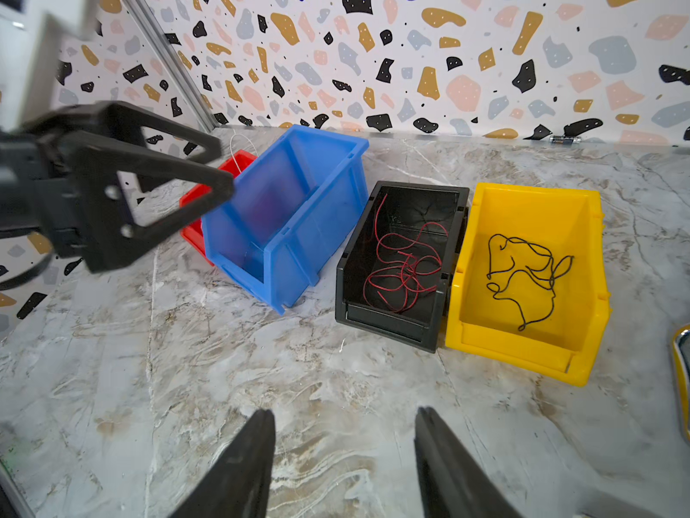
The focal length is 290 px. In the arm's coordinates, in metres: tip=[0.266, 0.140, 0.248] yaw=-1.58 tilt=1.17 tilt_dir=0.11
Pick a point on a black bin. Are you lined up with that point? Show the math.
Black bin: pixel (416, 203)
Where the gripper would land if lowered straight down: (411, 484)
Offset right in the picture: about 0.048 m
Offset up in the picture: about 0.282 m
Picture right, in the arm's axes = (cos(yaw), sin(yaw)) = (cos(-1.58), sin(-1.58)) = (-0.009, -1.000)
Picture up, in the arm's axes = (-sin(yaw), cos(yaw)) = (1.000, -0.009)
Move = offset right * picture right + offset up * picture up = 0.048 * (-0.009, -1.000) + 0.282 * (1.000, -0.009) = (0.282, -0.051) m
New position = tip + move = (0.266, 0.140) + (0.282, -0.051) = (0.548, 0.089) m
Distance to move = sqrt(0.282^2 + (-0.051)^2) = 0.287 m
Lined up (within 0.02 m)? 0.287 >= 0.02, so no
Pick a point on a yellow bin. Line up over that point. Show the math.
Yellow bin: pixel (556, 218)
Where the gripper would land if lowered straight down: (411, 484)
Offset right in the picture: about 0.200 m
Offset up in the picture: about 0.227 m
Picture right, in the arm's axes = (cos(yaw), sin(yaw)) = (cos(-1.58), sin(-1.58)) = (-0.009, -1.000)
Picture up, in the arm's axes = (-sin(yaw), cos(yaw)) = (1.000, -0.009)
Move = offset right * picture right + offset up * picture up = 0.200 * (-0.009, -1.000) + 0.227 * (1.000, -0.009) = (0.225, -0.202) m
New position = tip + move = (0.266, 0.140) + (0.225, -0.202) = (0.491, -0.062) m
Distance to move = sqrt(0.225^2 + (-0.202)^2) = 0.302 m
Already lined up (within 0.02 m)? 0.302 >= 0.02, so no
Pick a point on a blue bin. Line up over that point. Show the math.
Blue bin: pixel (269, 257)
Where the gripper would land if lowered straight down: (411, 484)
Offset right in the picture: about -0.130 m
Offset up in the picture: about 0.195 m
Picture right, in the arm's axes = (cos(yaw), sin(yaw)) = (cos(-1.58), sin(-1.58)) = (-0.009, -1.000)
Picture up, in the arm's axes = (-sin(yaw), cos(yaw)) = (1.000, -0.009)
Move = offset right * picture right + offset up * picture up = -0.130 * (-0.009, -1.000) + 0.195 * (1.000, -0.009) = (0.196, 0.128) m
New position = tip + move = (0.266, 0.140) + (0.196, 0.128) = (0.462, 0.268) m
Distance to move = sqrt(0.196^2 + 0.128^2) = 0.234 m
Already lined up (within 0.02 m)? 0.234 >= 0.02, so no
